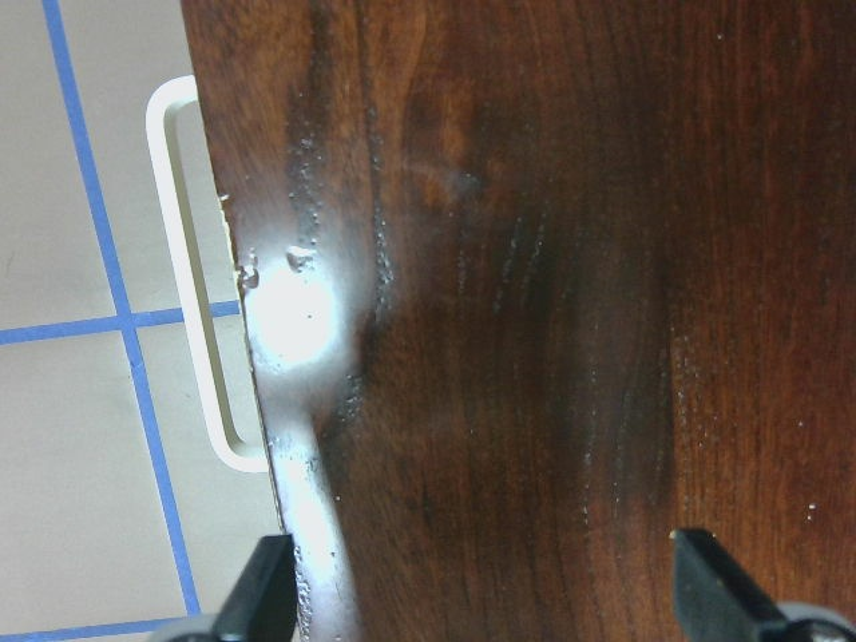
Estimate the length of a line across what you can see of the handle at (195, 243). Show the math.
Actual size ≈ 16.6 cm
Opposite edges: (165, 82), (239, 470)
Apparent size = √((239 - 165)² + (470 - 82)²) = 395 px
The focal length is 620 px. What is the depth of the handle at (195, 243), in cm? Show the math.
Depth = focal length × actual size / apparent size = 620 × 16.6 / 395 = 26.1 cm
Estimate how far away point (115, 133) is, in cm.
40.2
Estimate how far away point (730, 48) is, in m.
0.195
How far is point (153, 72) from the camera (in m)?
0.394
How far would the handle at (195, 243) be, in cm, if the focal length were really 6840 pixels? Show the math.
Depth = focal length × actual size / apparent size = 6840 × 16.6 / 395 = 287.5 cm
